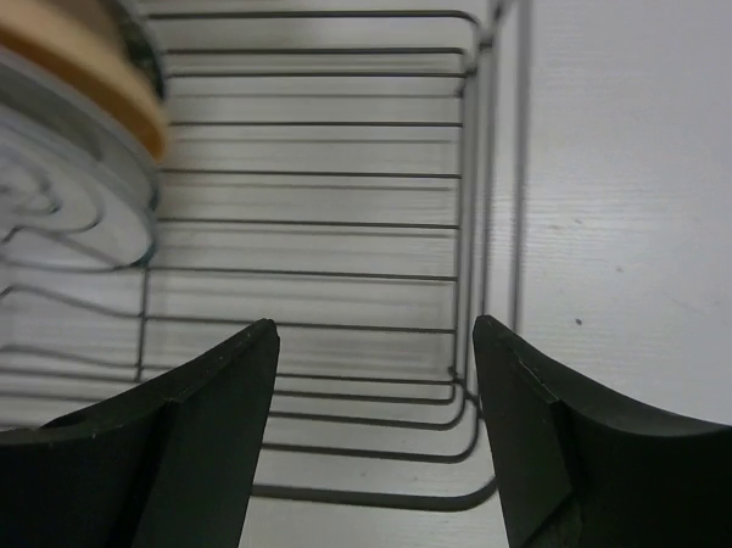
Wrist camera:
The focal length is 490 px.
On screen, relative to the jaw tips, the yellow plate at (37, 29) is higher.
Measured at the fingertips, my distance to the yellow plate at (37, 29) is 18.6 cm.
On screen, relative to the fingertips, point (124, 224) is higher.
